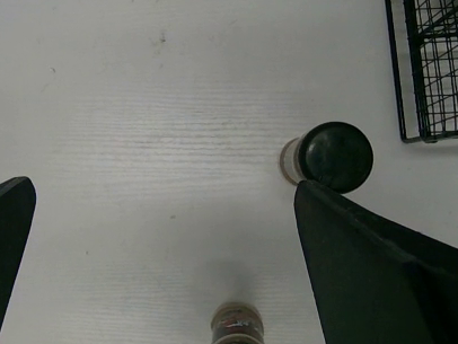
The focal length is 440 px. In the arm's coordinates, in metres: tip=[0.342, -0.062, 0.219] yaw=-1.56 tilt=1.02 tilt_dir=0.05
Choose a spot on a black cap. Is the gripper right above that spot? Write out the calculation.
Black cap: pixel (336, 152)
Where the gripper would land: (190, 194)
Offset right in the image ≈ 0.085 m
Offset up in the image ≈ 0.022 m
Image right, in the arm's axes = (cos(yaw), sin(yaw)) = (cos(-1.56), sin(-1.56)) = (0.011, -1.000)
Image up, in the arm's axes = (-sin(yaw), cos(yaw)) = (1.000, 0.011)
Move = offset right · image right + offset up · image up = 0.085 · (0.011, -1.000) + 0.022 · (1.000, 0.011) = (0.023, -0.085) m
Goal = tip + move = (0.342, -0.062) + (0.023, -0.085) = (0.365, -0.147) m
Length of the move = √(0.023² + (-0.085)²) = 0.088 m
Lined up (within 0.02 m)? 0.088 ≥ 0.02, so no
